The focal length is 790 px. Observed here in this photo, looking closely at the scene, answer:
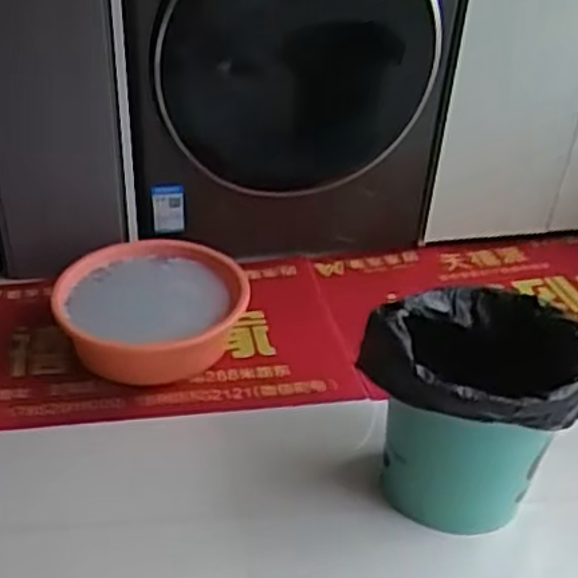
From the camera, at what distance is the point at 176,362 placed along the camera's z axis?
1.415m

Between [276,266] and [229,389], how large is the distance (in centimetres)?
47.2

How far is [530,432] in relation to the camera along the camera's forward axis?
1.144 meters

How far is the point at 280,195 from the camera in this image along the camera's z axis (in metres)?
1.827

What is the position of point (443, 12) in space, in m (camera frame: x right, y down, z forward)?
(0.295, -0.549, 1.779)

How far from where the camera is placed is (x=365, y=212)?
75.45 inches

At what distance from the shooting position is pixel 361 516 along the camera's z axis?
4.178ft

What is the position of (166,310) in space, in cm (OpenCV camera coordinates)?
(-24.5, 4.4, 156.9)

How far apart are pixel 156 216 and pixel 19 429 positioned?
60.8 cm

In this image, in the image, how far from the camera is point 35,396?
56.32 inches

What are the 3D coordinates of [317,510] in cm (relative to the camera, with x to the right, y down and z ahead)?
(4.6, 36.3, 128.7)

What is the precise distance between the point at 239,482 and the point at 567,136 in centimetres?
105.2

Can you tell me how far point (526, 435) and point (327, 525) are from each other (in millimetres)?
336

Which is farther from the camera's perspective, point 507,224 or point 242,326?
point 507,224

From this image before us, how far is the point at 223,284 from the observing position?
1592 millimetres

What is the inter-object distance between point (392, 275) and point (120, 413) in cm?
79.4

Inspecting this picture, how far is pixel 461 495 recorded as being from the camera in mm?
1226

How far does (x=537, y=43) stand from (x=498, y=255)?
17.59 inches

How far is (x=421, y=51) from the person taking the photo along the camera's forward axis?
90.51 inches
